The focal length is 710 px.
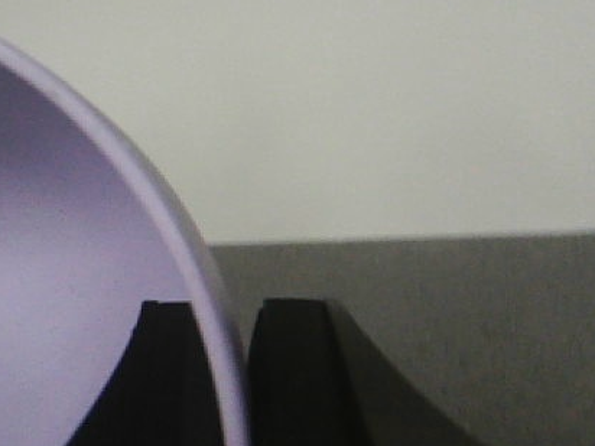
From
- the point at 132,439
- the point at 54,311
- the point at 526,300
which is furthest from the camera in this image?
the point at 526,300

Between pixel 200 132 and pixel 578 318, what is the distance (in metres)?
0.363

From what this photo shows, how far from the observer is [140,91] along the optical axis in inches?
26.89

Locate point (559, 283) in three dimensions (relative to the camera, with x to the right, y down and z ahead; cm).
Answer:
(20.7, 4.7, 59.8)

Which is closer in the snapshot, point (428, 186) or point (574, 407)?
point (574, 407)

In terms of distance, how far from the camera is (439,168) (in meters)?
0.642

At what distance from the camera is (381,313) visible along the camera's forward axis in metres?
0.606

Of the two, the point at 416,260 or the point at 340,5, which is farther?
the point at 416,260

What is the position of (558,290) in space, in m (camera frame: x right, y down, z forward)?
(0.204, 0.052, 0.591)

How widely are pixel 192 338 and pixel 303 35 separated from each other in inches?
21.43

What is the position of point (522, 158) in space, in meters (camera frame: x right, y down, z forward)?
(0.188, -0.055, 0.618)

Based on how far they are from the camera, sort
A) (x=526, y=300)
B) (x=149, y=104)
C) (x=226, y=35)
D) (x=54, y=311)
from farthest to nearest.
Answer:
(x=149, y=104) > (x=226, y=35) > (x=526, y=300) > (x=54, y=311)

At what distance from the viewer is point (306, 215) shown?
0.704 m

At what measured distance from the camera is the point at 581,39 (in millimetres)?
559

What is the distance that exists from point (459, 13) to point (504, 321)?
0.243m

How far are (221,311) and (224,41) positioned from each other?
0.574 metres

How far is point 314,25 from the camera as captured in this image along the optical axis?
23.86 inches

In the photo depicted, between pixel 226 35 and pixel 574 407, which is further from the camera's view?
pixel 226 35

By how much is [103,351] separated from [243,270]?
56.0cm

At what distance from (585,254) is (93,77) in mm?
477

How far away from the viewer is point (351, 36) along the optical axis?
1.978 feet

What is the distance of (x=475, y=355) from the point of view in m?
0.545

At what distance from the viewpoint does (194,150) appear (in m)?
0.700
